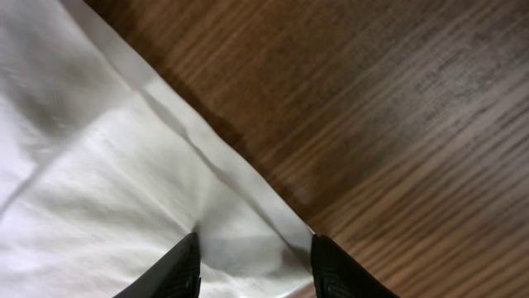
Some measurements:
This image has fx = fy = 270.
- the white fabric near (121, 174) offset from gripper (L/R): 4.9 cm left.
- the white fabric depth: 9.4 cm.
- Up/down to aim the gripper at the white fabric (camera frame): Up.
